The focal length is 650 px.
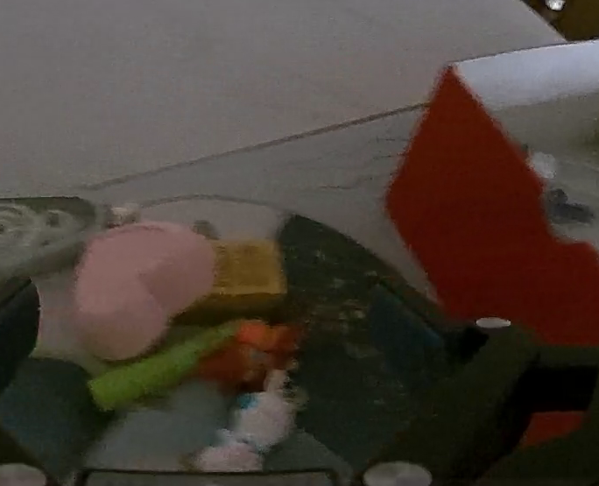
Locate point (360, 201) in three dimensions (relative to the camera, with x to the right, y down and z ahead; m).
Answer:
(0.036, -0.024, 0.390)

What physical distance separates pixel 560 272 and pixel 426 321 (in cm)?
19.7

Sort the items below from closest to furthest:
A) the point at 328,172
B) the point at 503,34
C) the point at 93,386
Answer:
the point at 93,386 < the point at 328,172 < the point at 503,34

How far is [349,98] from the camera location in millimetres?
440

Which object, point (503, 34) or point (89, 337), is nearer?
point (89, 337)

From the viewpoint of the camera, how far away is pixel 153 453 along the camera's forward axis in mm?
267

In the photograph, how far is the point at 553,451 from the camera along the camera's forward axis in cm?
6.6

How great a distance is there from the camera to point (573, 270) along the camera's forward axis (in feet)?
0.909

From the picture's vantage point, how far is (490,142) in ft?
0.997

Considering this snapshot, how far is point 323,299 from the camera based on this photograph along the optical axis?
0.337 metres

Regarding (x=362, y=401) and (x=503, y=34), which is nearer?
(x=362, y=401)

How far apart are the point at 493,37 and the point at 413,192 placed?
266 mm

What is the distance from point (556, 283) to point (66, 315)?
0.229 m

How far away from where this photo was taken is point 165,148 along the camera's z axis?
36.4cm

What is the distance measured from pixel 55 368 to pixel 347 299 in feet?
0.492

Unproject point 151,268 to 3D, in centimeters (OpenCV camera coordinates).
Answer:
(-6.8, 1.2, 29.7)

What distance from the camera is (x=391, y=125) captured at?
439mm

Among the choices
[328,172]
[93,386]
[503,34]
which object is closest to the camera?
[93,386]

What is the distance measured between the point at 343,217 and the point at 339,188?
0.022 meters

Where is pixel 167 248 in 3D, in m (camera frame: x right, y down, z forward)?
(-0.062, 0.003, 0.305)

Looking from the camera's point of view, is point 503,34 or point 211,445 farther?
point 503,34

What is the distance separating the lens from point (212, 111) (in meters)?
0.390

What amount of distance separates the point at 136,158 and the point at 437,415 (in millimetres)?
302
